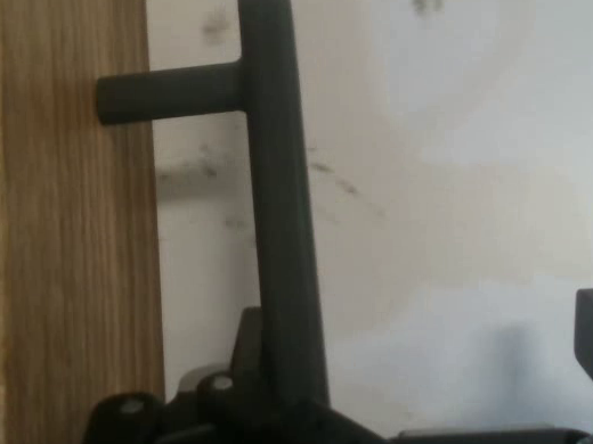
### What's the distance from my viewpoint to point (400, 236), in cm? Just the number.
24.5

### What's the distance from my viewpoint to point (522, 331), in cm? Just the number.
23.5

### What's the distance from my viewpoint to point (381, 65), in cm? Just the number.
25.6

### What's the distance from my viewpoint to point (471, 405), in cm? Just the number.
23.2

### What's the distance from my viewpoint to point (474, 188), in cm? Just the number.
24.5

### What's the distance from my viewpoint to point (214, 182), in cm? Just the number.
25.5

